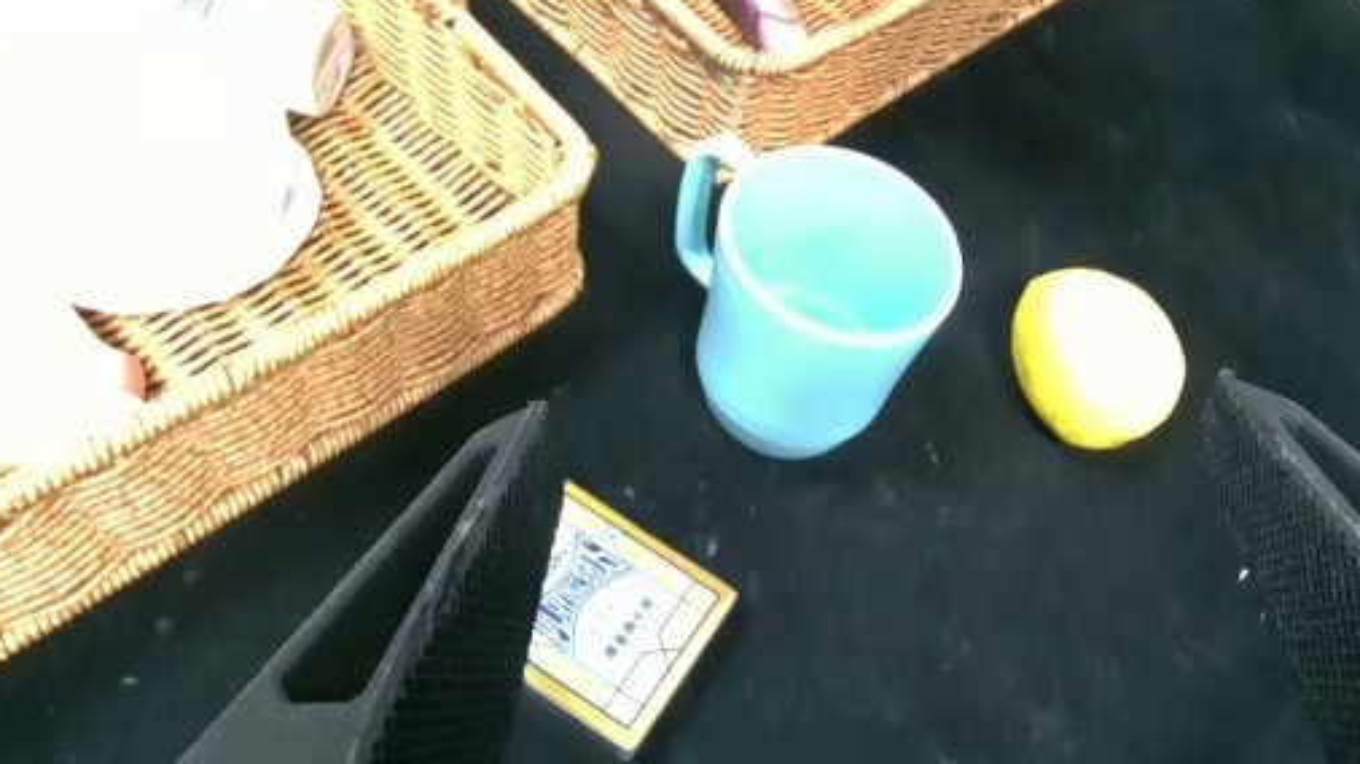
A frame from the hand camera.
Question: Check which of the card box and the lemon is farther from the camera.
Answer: the lemon

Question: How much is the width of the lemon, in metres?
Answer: 0.066 m

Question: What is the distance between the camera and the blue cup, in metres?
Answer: 0.332 m

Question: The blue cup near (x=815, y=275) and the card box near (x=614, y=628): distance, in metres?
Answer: 0.150 m

